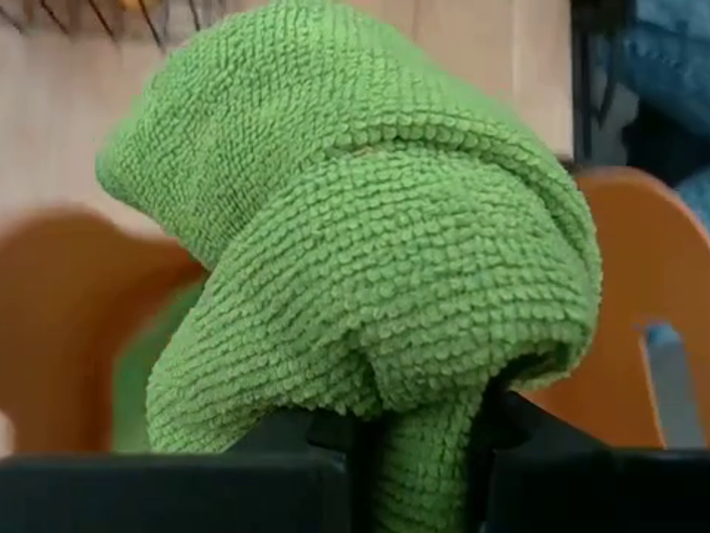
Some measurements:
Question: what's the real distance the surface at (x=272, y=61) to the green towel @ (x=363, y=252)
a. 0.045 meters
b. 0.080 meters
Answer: a. 0.045 meters

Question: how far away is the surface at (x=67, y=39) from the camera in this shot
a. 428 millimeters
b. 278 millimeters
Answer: b. 278 millimeters

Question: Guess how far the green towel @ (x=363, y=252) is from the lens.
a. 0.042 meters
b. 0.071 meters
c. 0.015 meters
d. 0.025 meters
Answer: b. 0.071 meters

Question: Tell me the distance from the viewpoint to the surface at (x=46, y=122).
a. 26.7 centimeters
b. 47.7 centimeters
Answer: a. 26.7 centimeters

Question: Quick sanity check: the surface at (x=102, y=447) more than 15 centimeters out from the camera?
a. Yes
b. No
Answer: a. Yes

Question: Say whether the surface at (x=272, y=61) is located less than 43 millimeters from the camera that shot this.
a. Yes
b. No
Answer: b. No

